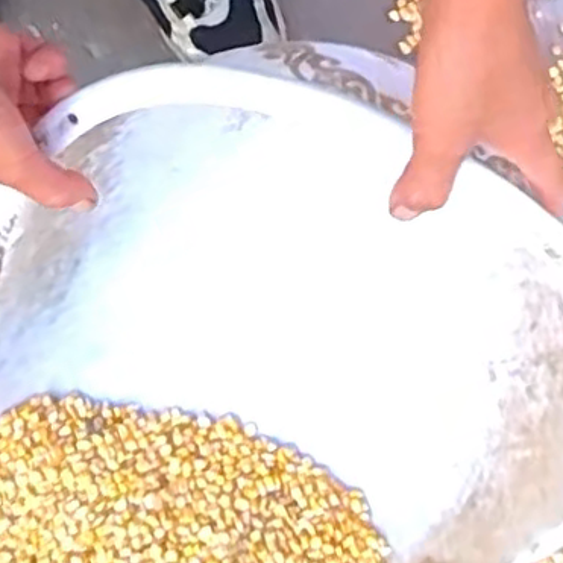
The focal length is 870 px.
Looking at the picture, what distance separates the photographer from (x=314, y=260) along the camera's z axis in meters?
0.658

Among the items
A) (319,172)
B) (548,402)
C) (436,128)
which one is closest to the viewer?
(436,128)

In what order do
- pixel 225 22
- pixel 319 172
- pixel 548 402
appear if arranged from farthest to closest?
pixel 225 22
pixel 319 172
pixel 548 402

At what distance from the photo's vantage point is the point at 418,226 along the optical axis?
2.045 ft

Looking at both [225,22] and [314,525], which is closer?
[314,525]

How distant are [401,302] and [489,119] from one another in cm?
29.2

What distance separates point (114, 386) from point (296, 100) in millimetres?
332

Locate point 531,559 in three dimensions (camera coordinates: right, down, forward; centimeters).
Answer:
(15.2, 16.8, 52.8)

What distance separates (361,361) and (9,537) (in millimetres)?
286

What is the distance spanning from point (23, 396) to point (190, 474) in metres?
0.138

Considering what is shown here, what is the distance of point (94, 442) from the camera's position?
0.649 meters

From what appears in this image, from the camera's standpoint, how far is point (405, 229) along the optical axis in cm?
62.7

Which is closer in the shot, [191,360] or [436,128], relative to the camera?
[436,128]

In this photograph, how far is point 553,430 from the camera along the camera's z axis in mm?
552

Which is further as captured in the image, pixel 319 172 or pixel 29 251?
pixel 319 172

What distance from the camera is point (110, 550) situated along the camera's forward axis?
630 millimetres

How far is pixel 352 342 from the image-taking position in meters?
0.655

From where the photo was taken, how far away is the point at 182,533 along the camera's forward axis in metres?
0.631

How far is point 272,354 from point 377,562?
0.170 meters

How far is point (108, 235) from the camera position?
2.045 feet

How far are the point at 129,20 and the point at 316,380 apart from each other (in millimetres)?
372

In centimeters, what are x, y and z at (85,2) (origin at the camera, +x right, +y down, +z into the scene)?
(-17.7, -25.3, 78.8)

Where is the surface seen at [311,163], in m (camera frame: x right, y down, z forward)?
(0.022, -0.085, 0.624)
